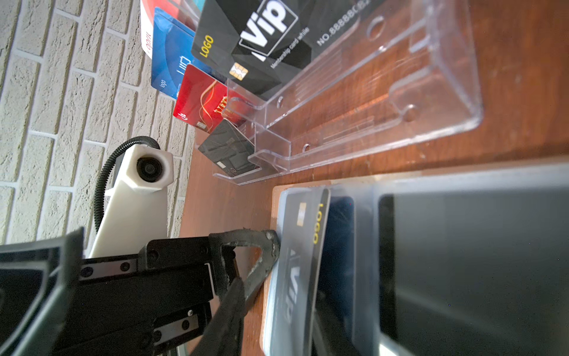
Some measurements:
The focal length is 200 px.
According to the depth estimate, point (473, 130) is 6.5 centimetres from the camera.
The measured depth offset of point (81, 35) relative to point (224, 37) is 39.2 centimetres.
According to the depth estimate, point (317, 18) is 8.2 centimetres from the camera.
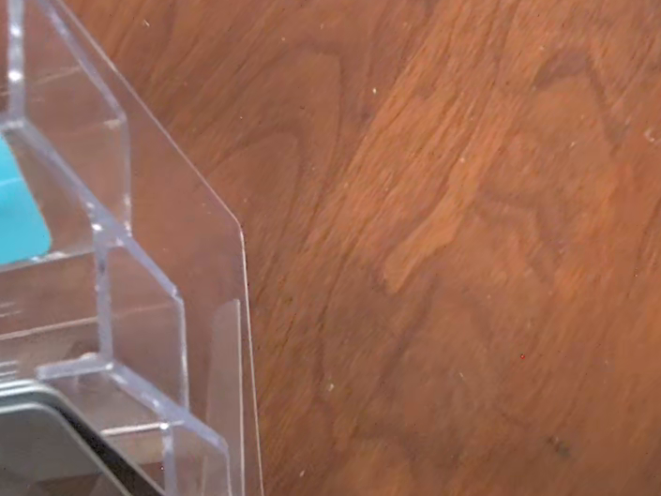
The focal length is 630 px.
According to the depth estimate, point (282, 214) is 17.2 centimetres from the camera.
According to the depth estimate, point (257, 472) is 15.2 centimetres from the camera.
